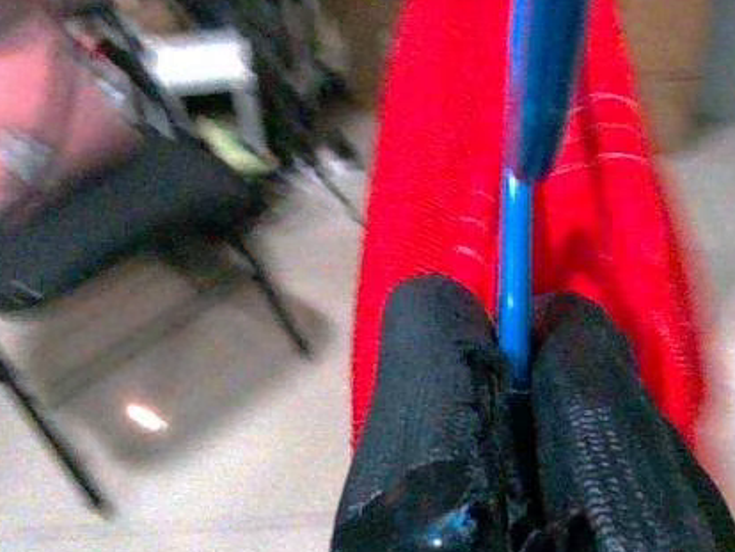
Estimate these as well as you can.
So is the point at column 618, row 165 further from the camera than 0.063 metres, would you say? Yes
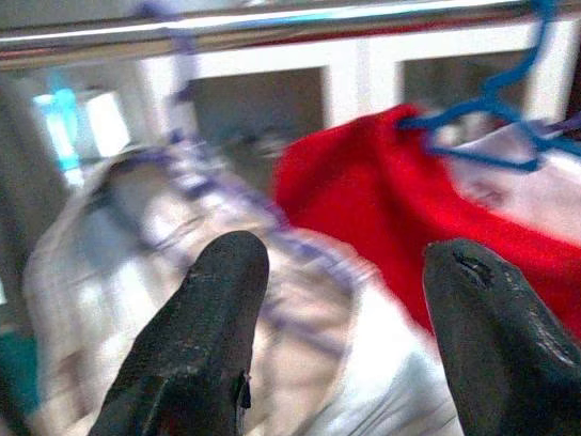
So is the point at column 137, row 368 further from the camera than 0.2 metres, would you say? No
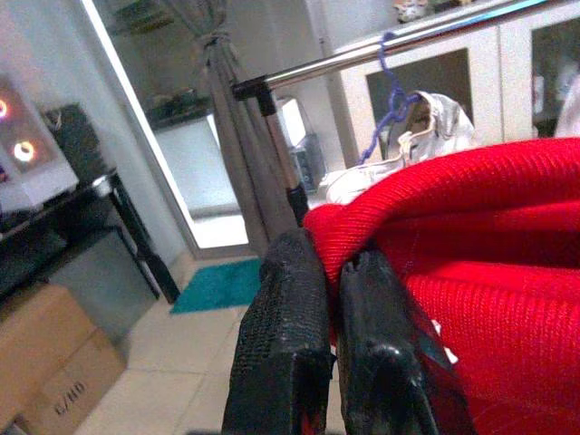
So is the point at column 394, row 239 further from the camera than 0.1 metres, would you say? No
